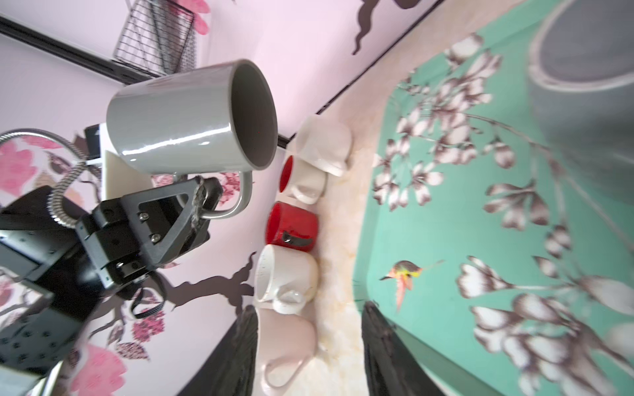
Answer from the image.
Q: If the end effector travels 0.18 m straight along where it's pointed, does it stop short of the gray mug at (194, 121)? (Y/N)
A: N
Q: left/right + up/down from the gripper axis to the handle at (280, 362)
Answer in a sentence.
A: Aligning the claw with the handle at (280, 362) in the end effector's frame takes 0.042 m left and 0.259 m down.
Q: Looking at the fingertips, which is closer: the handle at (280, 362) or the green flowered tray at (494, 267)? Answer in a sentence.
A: Weighing the handle at (280, 362) against the green flowered tray, the one closer to the hand is the green flowered tray.
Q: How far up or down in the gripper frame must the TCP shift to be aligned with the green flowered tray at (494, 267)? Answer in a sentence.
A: The TCP, moving up or down in the tool frame to center on the green flowered tray at (494, 267), needs to go 0.043 m down.
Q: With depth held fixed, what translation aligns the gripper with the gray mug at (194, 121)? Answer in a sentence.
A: The end effector points straight at the gray mug at (194, 121) after shifting 0.081 m left and 0.059 m up.
